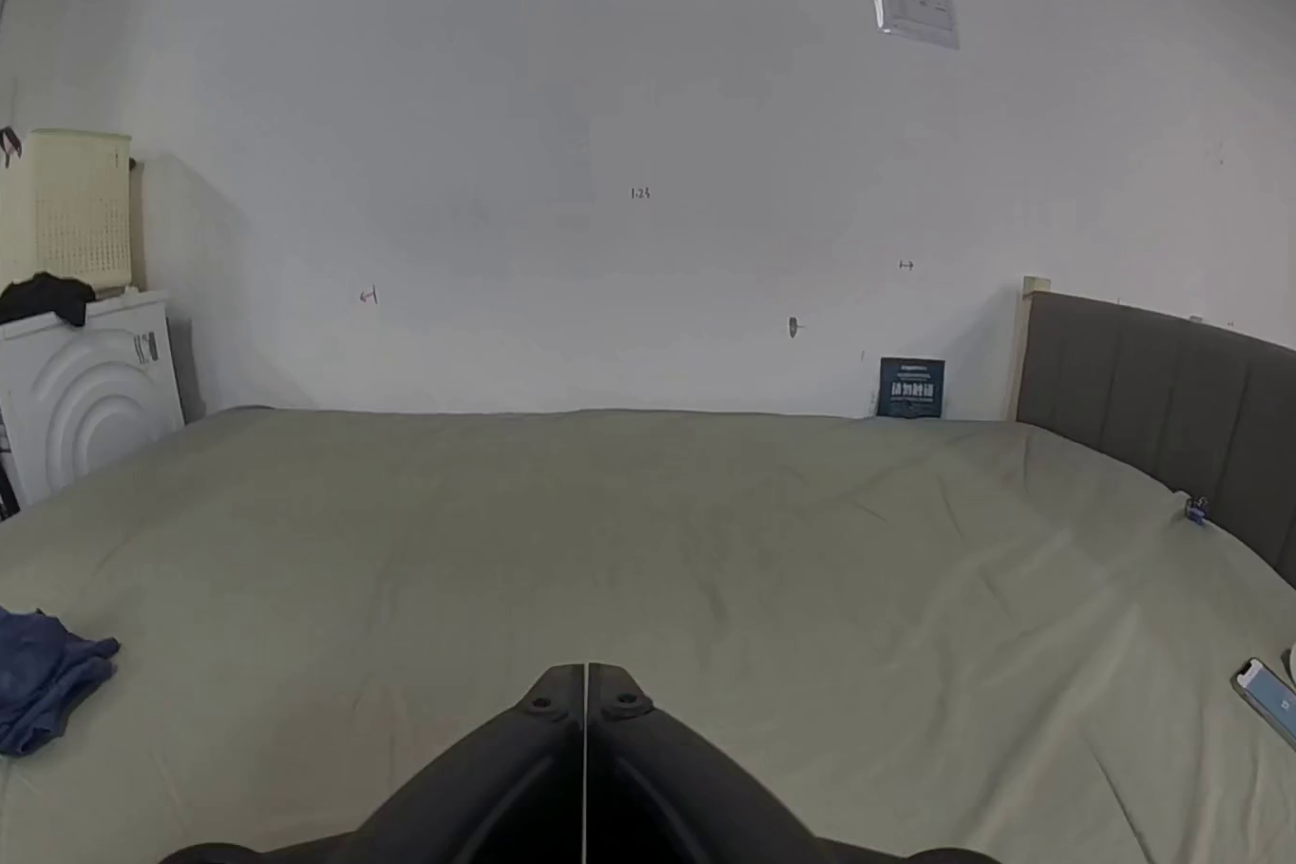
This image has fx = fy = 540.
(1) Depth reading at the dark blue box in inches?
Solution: 44.3
